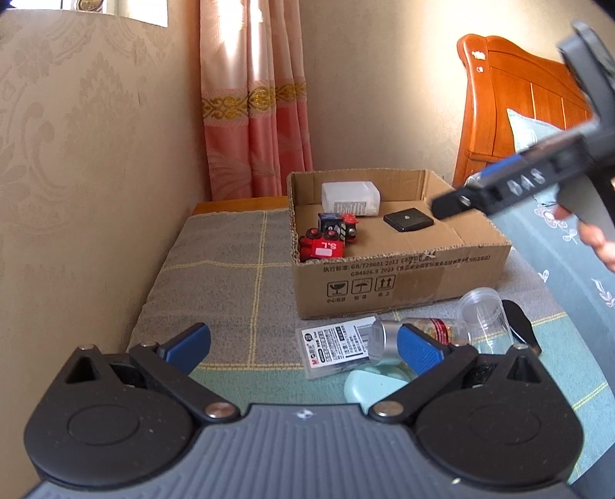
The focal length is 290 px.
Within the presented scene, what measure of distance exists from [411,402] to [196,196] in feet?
1.875

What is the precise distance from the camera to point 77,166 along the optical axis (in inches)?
7.85

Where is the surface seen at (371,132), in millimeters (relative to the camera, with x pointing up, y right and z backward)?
(523, 278, -1086)

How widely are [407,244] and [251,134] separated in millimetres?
392

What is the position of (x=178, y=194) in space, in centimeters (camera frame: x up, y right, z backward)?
(11.2, -22.0, -45.7)

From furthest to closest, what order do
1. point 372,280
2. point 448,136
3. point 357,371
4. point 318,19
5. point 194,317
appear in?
1. point 448,136
2. point 318,19
3. point 194,317
4. point 372,280
5. point 357,371

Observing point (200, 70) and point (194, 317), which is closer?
point (194, 317)

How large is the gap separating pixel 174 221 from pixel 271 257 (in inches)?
7.50

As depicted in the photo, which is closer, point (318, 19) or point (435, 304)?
point (435, 304)

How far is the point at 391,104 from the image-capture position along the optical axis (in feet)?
3.334

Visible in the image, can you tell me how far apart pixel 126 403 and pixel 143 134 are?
15.23 inches

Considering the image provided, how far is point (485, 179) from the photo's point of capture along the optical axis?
0.418 feet

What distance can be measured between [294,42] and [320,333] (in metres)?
0.766

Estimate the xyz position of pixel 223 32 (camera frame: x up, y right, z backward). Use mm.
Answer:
(434, -156, -405)

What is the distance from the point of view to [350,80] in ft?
3.137

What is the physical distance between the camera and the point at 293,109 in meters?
0.687

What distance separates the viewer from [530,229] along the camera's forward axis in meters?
0.663

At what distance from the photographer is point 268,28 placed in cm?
45.2

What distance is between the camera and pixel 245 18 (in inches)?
15.39

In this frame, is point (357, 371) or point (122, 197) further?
point (122, 197)

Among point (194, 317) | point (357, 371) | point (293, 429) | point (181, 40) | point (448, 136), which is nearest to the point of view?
point (293, 429)

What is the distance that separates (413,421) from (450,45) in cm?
134.3

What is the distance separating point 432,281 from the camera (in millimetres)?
281
